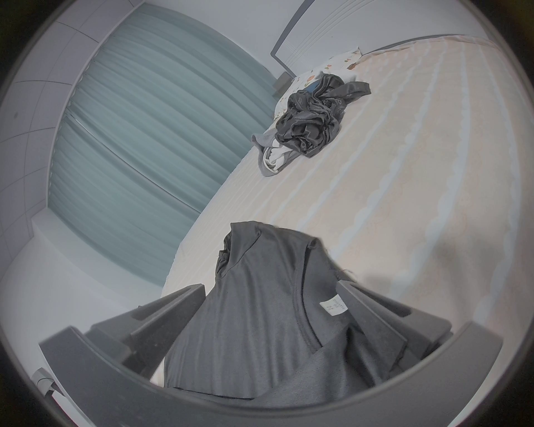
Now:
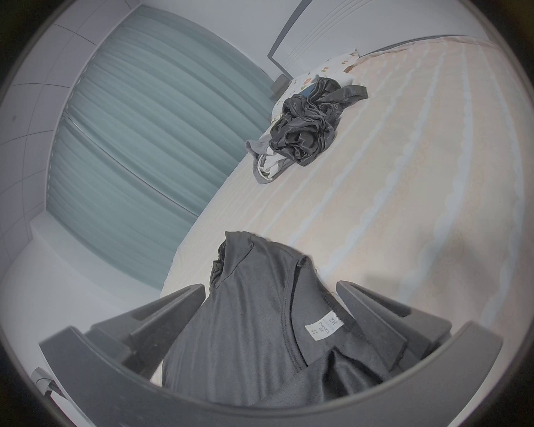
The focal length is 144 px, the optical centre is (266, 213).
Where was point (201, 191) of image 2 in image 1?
[204, 188]
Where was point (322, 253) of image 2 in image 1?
[331, 234]
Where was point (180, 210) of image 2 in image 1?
[183, 207]
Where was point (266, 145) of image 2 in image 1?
[272, 138]
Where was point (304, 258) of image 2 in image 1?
[314, 240]
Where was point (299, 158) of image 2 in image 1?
[304, 150]
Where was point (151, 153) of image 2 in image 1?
[154, 149]
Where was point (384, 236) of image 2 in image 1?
[391, 215]
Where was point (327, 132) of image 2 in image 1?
[332, 125]
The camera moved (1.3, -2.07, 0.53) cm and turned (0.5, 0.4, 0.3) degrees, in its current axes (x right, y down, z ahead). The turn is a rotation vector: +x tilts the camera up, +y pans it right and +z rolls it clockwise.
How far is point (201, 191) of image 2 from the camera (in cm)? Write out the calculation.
In image 1: (204, 188)
Lens distortion: small
Without the rotation = (204, 188) rotated by (-0.5, -0.4, -0.3) degrees = (203, 190)
Shift in x = 203 − 201 = 2 px, too small to triangulate
Depth by eye ≈ 150.5 cm
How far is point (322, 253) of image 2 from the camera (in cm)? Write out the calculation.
In image 1: (331, 234)
Lens distortion: small
Without the rotation = (331, 234) rotated by (-0.5, -0.4, -0.3) degrees = (330, 235)
Shift in y = 235 − 253 = -18 px
Pixels from centre = 235 − 213 = 22 px
Depth = (focal length × move down − pixels from centre × move ahead) ÷ shift = (144 × (-2.07) − 22 × 0.53) ÷ (-18) = (-298.08 − 11.66) ÷ (-18) = -309.74 ÷ (-18) = 17.2 cm
